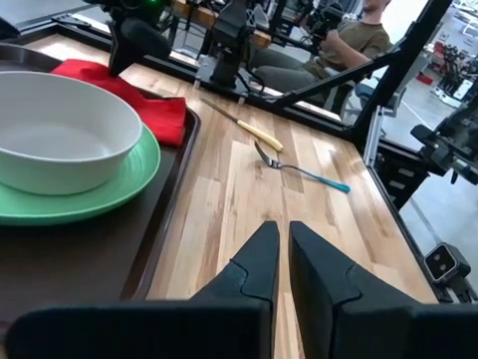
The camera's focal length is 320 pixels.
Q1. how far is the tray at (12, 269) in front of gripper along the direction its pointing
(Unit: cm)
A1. 12.4 centimetres

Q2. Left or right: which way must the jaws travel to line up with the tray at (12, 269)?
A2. Left

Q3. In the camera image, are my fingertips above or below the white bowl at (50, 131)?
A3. Below

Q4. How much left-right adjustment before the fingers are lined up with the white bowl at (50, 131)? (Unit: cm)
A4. 26.0 centimetres to the left

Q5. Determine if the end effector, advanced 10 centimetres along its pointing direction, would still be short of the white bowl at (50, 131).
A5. Yep

